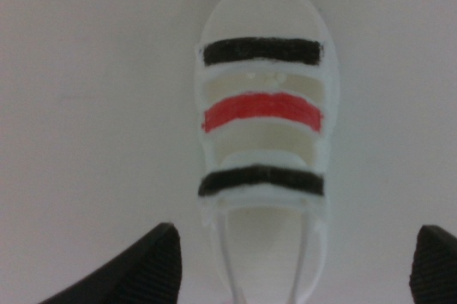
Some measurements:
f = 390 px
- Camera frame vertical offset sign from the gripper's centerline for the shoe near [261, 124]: up
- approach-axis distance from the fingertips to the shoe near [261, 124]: 32 millimetres
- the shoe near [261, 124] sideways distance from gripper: left 12 millimetres
